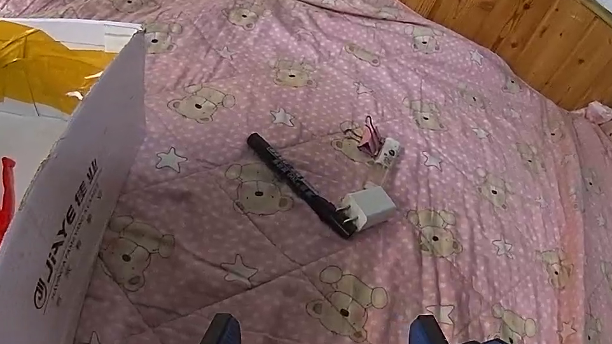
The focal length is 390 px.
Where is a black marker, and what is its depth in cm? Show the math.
Position in the image: (325, 210)
Endpoints: (247, 138), (352, 234)
Apparent span = √((352 - 247)² + (234 - 138)²) = 142 px
True span ≈ 13.6 cm
Distance from the camera = focal length × true span / apparent span = 390 × 13.6 / 142 = 37.4 cm
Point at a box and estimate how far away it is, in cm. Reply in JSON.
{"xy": [49, 95], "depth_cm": 29.2}
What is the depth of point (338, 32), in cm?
52.5
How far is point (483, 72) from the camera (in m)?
0.57
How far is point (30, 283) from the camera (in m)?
0.16
